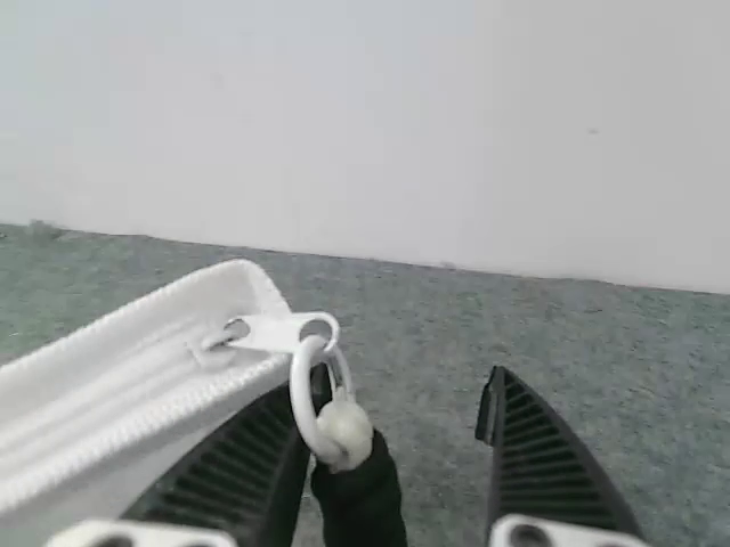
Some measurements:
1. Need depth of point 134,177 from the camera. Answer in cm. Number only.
43.2
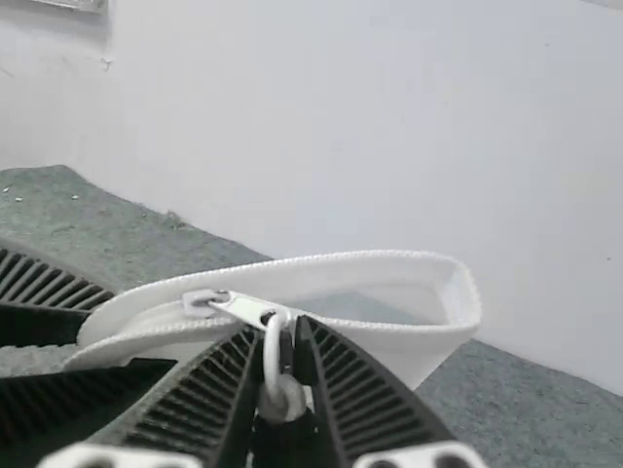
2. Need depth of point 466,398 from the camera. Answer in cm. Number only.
39.5
